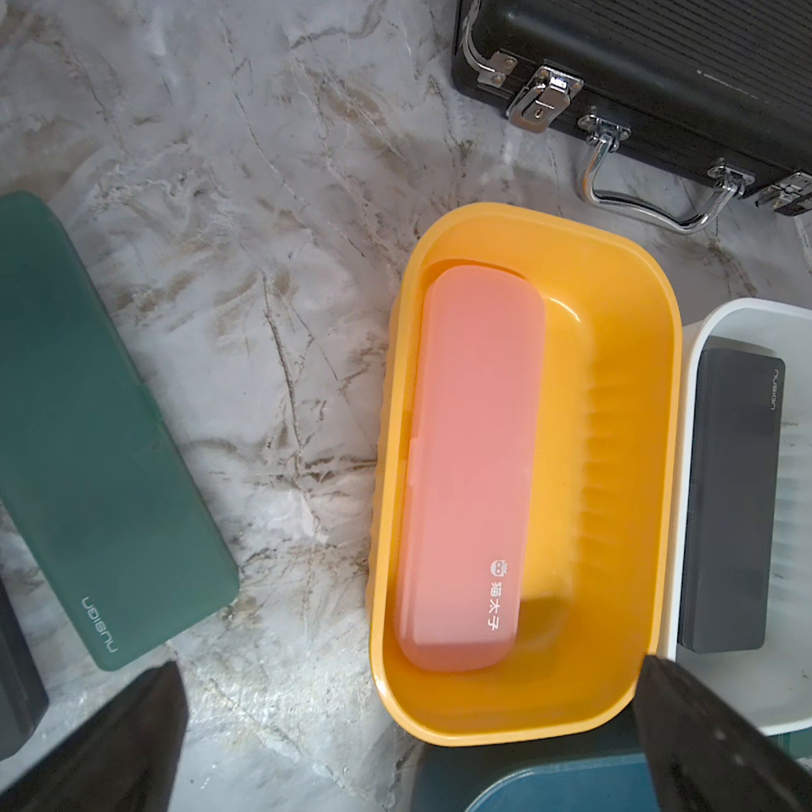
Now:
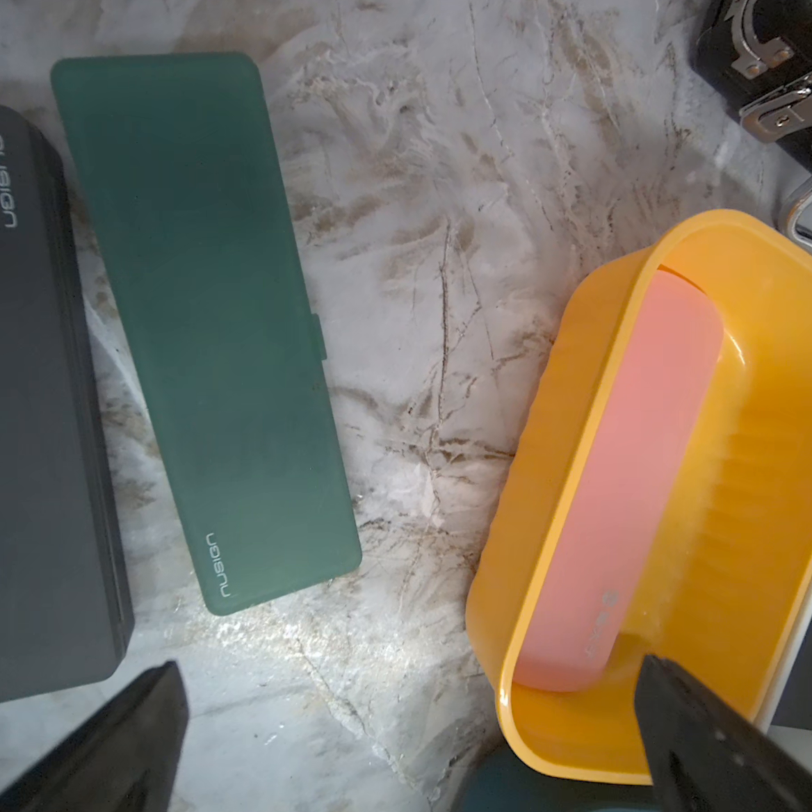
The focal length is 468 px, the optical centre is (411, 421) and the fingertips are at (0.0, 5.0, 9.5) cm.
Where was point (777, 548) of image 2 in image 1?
[640, 483]
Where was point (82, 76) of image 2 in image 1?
out of view
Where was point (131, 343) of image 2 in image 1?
out of view
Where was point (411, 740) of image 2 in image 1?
[351, 751]
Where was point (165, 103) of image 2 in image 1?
out of view
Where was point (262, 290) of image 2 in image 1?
[88, 378]
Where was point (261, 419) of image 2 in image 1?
[112, 488]
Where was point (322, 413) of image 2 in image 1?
[173, 471]
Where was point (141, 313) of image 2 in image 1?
out of view
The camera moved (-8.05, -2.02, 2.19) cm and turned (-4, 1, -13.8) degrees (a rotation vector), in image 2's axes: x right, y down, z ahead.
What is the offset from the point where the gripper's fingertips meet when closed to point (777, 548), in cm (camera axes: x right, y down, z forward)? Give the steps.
Same point in image 1: (640, 483)
Lens distortion: small
With the camera's turn undone = (640, 483) rotated by (4, -1, 13.8) degrees = (611, 501)
Shift in x = 611 - 777 = -166 px
Pixels from centre = 611 - 411 = 200 px
Depth = (focal length * move right - pixels from centre * move ahead) / shift = (468 * (-8.05) - 200 * 2.19) / (-166) = (-3767.4 - 438) / (-166) = -4205.4 / (-166) = 25.3 cm
Right of the camera ≈ 19.8 cm
Down from the camera ≈ 6.4 cm
Offset = (right, down, depth) - fingertips = (19.8, 6.4, 25.3) - (0.0, 5.0, 9.5) = (19.8, 1.4, 15.8) cm
Would closing now pinch that exact spot? no
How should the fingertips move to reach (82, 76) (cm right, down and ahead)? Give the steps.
Same point in image 1: out of view, so can't triangulate
Depth ≈ 15.5 cm
Right of the camera ≈ -10.9 cm
Down from the camera ≈ -10.7 cm
Offset = (right, down, depth) - fingertips = (-10.9, -10.7, 15.5) - (0.0, 5.0, 9.5) = (-10.9, -15.7, 6.0) cm
Would closing now pinch that exact spot? no
